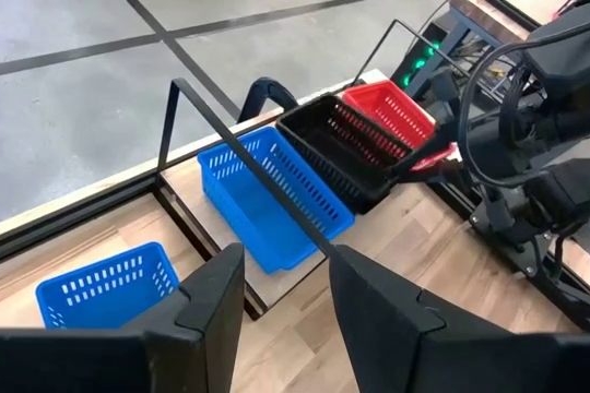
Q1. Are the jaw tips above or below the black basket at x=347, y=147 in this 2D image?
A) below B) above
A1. A

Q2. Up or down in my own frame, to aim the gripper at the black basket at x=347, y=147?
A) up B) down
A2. B

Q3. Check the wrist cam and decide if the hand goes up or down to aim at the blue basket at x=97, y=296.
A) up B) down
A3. B

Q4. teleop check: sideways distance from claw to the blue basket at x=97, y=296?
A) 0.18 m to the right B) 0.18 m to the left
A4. B

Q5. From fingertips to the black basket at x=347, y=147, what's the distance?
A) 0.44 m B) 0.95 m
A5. A

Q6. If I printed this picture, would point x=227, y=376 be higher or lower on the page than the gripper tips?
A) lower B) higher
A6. A

